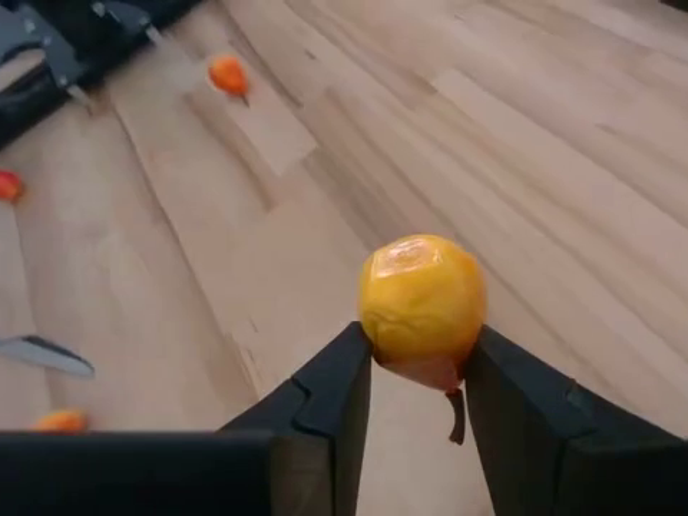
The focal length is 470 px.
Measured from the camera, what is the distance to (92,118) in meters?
0.520

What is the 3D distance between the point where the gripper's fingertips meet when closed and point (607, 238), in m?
0.198

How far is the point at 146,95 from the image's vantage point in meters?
0.501

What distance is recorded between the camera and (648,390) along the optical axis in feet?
0.697

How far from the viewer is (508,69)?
0.337 metres

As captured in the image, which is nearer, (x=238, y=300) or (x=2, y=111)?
(x=238, y=300)

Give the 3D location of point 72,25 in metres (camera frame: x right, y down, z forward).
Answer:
(-0.292, -0.252, 0.524)

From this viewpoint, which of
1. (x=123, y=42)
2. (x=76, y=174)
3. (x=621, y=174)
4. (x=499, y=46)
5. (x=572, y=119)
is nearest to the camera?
(x=621, y=174)

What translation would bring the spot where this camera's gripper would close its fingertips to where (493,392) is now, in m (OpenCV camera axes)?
(0.007, 0.005, -0.027)

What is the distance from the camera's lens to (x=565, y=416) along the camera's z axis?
6.0cm

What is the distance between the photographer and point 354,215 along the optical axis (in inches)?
12.92

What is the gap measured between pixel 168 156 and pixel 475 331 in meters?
0.407

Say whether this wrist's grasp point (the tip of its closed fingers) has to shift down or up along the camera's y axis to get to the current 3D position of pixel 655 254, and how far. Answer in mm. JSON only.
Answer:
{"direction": "up", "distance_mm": 21}

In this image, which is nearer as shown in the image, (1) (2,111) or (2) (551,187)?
(2) (551,187)

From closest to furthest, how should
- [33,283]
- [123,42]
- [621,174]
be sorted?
1. [621,174]
2. [33,283]
3. [123,42]

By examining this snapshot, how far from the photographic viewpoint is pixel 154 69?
521mm

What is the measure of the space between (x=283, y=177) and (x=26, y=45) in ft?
1.731

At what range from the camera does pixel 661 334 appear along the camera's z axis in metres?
0.221

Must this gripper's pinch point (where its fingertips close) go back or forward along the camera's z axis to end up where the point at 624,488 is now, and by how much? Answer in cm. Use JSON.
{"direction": "back", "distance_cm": 6.3}

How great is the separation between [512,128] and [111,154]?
1.251ft

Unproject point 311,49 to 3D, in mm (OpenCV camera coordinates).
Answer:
(-29, -194, 435)

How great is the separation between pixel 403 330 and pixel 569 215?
0.722 ft

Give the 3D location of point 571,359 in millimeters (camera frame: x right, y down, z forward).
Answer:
(119, 53, 233)

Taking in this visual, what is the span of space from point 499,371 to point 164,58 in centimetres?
55.4

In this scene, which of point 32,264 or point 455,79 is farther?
point 32,264

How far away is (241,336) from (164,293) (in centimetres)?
8.4

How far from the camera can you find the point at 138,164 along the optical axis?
1.479 feet
